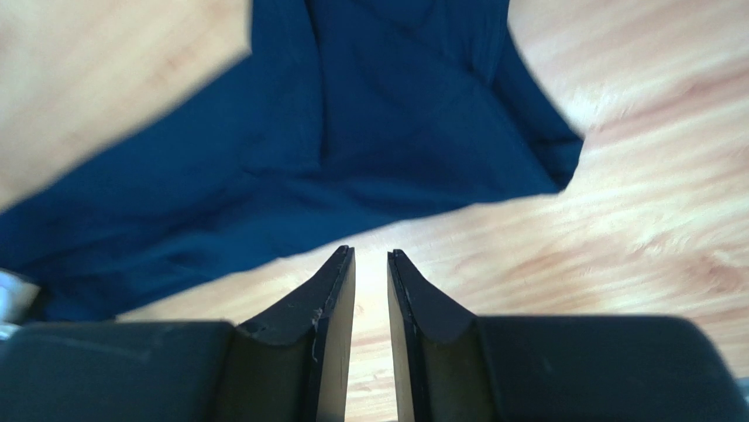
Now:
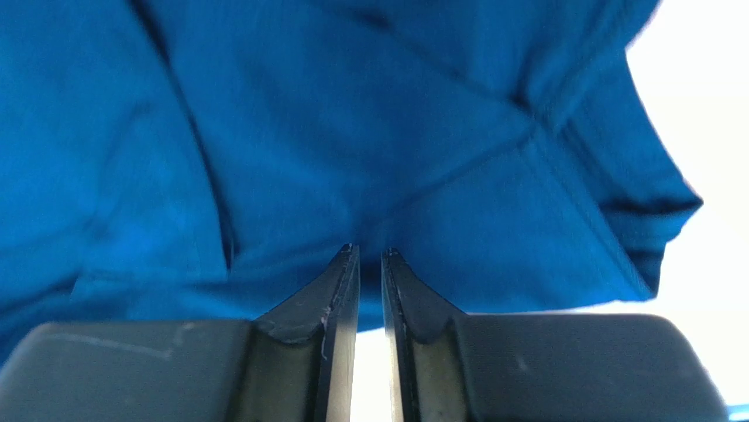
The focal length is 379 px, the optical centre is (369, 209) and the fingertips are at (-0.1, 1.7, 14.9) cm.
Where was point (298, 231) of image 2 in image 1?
[358, 146]
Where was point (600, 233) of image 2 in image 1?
[520, 145]
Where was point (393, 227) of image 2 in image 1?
[411, 144]
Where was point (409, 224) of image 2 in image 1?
[420, 142]
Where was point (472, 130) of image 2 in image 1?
[448, 84]
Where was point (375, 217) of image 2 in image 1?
[401, 139]
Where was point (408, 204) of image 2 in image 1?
[418, 131]
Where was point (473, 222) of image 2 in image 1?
[453, 140]
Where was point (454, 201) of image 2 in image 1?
[444, 127]
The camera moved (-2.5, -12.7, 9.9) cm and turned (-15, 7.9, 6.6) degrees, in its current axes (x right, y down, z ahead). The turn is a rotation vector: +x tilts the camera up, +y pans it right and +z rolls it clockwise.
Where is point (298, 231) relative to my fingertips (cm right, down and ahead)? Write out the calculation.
Same point in image 1: (358, 146)
Lens distortion: small
Corrected for the turn = (358, 146) rotated by (15, -7.9, -6.6) degrees = (288, 40)
Disparity in y = 40 - 231 = -191 px
Pixels from centre = 40 - 209 = -169 px
Depth = (focal length * move down - pixels from centre * move ahead) / disparity = (379 * (-12.7) - (-169) * 9.9) / (-191) = (-4813.3 - (-1673.1)) / (-191) = -3140.2 / (-191) = 16.4 cm
Right of the camera = (x - centre x) * depth / focal length = (298 - 369) * 16.4 / 379 = -3.1 cm
Down from the camera = (y - centre y) * depth / focal length = (231 - 209) * 16.4 / 379 = 1.0 cm
From the fingertips = (right, down, depth) - fingertips = (-3.1, 1.0, 16.4) - (-0.1, 1.7, 14.9) = (-3.0, -0.7, 1.5) cm
Between the fingers? no
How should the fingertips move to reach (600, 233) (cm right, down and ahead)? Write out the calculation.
Same point in image 1: (520, 145)
Lens distortion: small
Corrected for the turn = (520, 145) rotated by (15, -7.9, -6.6) degrees = (458, 26)
Disparity in y = 26 - 233 = -207 px
Pixels from centre = 26 - 209 = -183 px
Depth = (focal length * move down - pixels from centre * move ahead) / disparity = (379 * (-12.7) - (-183) * 9.9) / (-207) = (-4813.3 - (-1811.7)) / (-207) = -3001.6 / (-207) = 14.5 cm
Right of the camera = (x - centre x) * depth / focal length = (600 - 369) * 14.5 / 379 = 8.8 cm
Down from the camera = (y - centre y) * depth / focal length = (233 - 209) * 14.5 / 379 = 0.9 cm
From the fingertips = (right, down, depth) - fingertips = (8.8, 0.9, 14.5) - (-0.1, 1.7, 14.9) = (8.9, -0.8, -0.4) cm
Between the fingers? no
